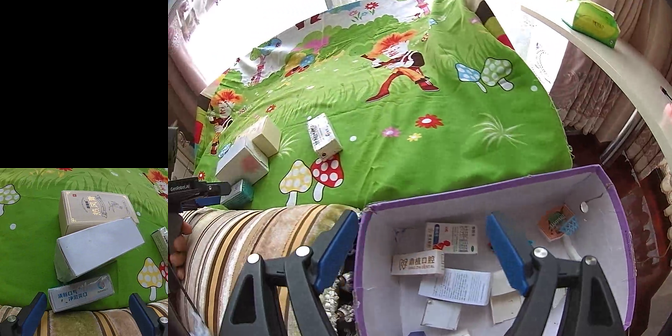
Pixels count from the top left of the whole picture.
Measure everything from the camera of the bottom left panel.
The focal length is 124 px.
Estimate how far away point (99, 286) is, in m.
0.132
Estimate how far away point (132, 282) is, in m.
0.184
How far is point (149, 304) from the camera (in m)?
0.181
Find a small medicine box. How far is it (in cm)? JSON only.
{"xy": [166, 246], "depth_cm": 20.1}
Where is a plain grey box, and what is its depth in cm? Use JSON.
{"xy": [97, 250], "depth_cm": 10.4}
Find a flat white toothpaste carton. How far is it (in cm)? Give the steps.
Pixel: (81, 295)
Endpoints: (78, 282), (84, 304)
Apparent size = √((84 − 78)² + (304 − 282)²) = 23 px
Real size ≈ 2.4 cm
Depth = focal length × real size ÷ apparent size = 124 × 2.4 ÷ 23 = 12.9 cm
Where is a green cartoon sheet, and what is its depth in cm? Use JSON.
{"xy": [9, 245], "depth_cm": 14.2}
